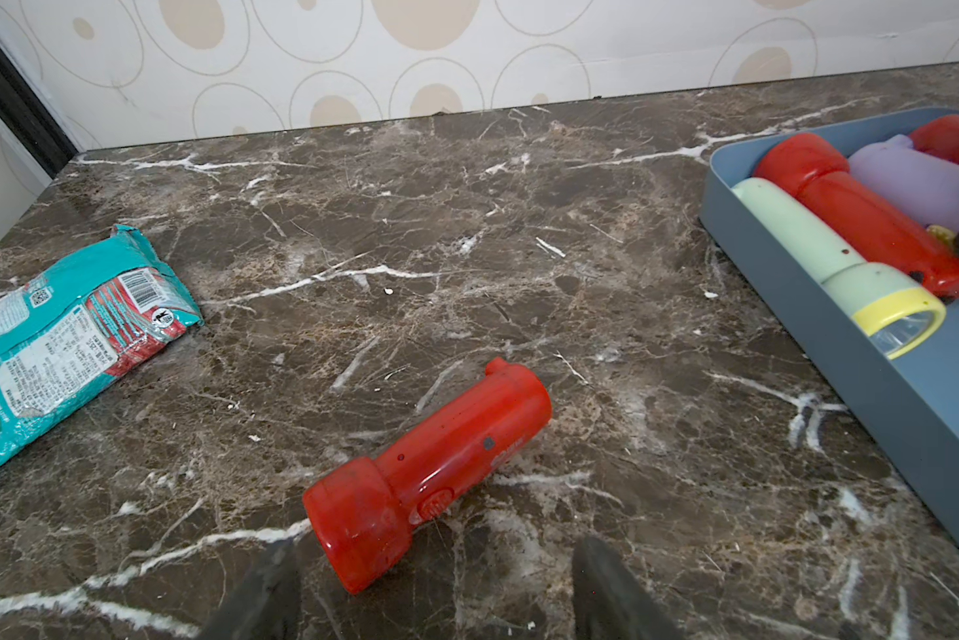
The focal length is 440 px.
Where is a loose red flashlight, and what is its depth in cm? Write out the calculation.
Location: (429, 473)
Edges: (322, 548), (543, 385)
Size in pixels = √((543 − 322)² + (548 − 385)²) = 275 px
Real size ≈ 11.8 cm
Depth = focal length × real size / size in pixels = 440 × 11.8 / 275 = 18.9 cm
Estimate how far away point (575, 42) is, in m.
0.44
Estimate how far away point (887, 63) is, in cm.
44.5
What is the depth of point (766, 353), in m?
0.25
